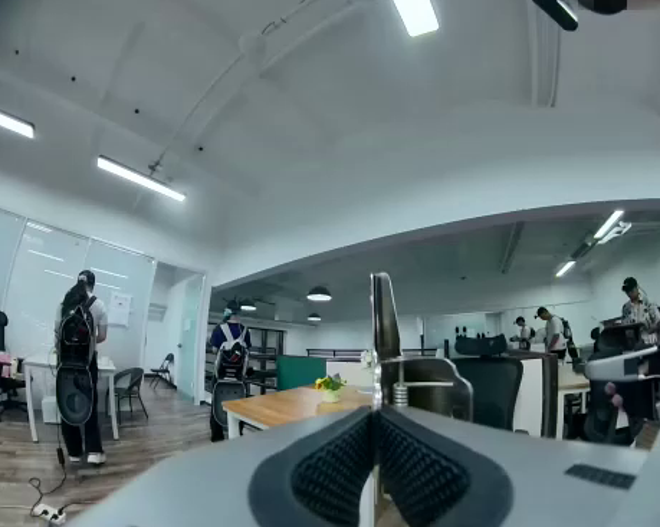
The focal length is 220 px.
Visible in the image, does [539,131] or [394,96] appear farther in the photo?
[394,96]

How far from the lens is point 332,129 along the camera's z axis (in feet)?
9.17

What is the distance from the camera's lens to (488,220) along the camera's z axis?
1.55 metres

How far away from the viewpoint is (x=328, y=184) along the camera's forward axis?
2.88 metres

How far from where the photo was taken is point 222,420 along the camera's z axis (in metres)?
1.66

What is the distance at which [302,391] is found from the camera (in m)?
1.49

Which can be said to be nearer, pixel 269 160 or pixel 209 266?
pixel 269 160

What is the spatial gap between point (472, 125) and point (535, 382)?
2520 mm

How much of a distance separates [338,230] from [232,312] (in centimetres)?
145.2

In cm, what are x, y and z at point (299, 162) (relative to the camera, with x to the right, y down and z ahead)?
(-49.2, -156.9, 334.2)

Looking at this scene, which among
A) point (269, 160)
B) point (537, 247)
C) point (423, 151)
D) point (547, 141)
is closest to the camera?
point (547, 141)

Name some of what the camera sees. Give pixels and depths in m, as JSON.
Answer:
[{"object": "table", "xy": [283, 405], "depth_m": 1.119}]

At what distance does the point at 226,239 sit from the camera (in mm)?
4248

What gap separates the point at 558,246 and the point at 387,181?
483.7cm

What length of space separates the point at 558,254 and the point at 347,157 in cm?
565.0

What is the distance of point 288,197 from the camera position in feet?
11.00

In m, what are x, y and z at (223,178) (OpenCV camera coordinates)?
(-1.794, -1.442, 3.529)

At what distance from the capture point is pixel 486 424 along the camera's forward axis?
86.3 cm
